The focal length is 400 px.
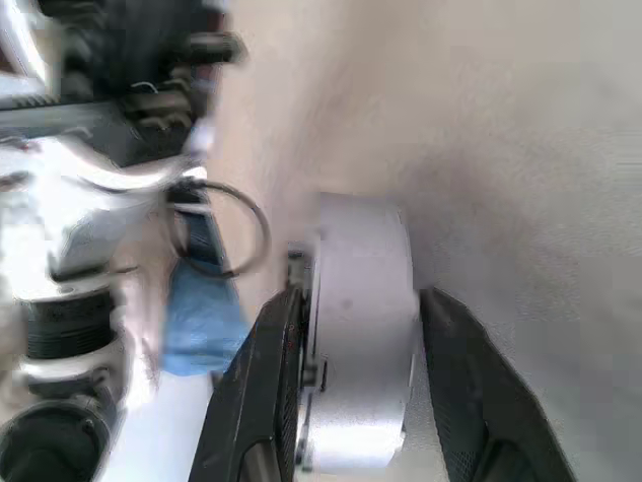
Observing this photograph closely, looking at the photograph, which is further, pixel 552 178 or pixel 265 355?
pixel 552 178

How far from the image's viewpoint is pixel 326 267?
9.1 centimetres

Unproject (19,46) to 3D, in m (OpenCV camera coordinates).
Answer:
(-0.094, -0.061, 0.123)

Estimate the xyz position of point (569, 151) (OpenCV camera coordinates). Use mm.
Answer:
(62, -22, 101)

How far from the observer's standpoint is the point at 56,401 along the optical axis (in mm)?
250

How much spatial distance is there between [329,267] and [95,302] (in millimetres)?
227

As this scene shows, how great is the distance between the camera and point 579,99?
9.9 cm

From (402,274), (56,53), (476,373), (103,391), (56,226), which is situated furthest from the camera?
(103,391)

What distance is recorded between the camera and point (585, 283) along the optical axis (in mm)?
95

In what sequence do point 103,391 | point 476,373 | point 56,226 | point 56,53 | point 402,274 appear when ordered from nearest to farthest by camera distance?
1. point 476,373
2. point 402,274
3. point 56,53
4. point 56,226
5. point 103,391

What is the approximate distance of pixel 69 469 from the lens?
0.232m

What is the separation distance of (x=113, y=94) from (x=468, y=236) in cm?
11.8

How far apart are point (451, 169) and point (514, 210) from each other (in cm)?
2.9

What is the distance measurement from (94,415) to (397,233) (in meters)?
0.253

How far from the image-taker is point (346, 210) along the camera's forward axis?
10.2 centimetres

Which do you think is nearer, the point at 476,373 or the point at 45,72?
the point at 476,373

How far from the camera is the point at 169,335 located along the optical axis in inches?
33.35

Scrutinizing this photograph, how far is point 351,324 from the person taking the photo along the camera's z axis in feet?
0.279

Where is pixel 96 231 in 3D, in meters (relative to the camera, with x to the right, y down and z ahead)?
(-0.118, -0.005, 0.209)

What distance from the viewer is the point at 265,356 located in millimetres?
72

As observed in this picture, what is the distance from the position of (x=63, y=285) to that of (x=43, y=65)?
160mm

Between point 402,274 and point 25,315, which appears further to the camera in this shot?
point 25,315

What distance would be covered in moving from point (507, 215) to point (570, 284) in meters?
0.025
